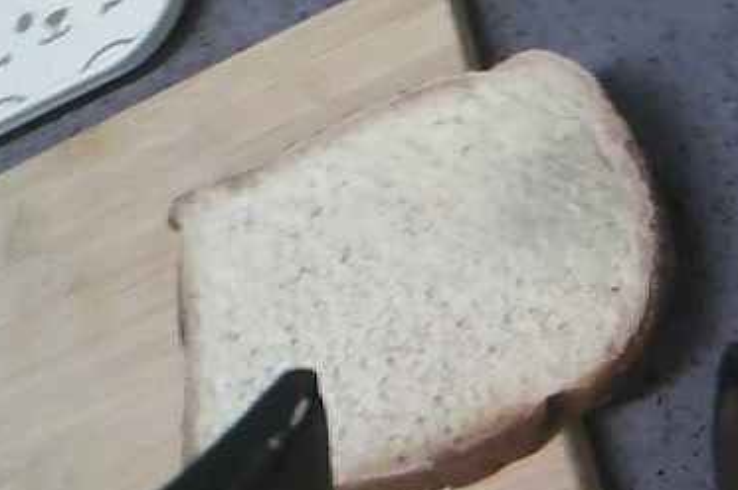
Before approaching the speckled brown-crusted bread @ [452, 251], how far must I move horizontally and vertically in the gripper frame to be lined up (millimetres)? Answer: It's 19 millimetres left and 40 millimetres down.
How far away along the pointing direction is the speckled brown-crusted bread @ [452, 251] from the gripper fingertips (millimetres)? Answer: Close to 133 millimetres.
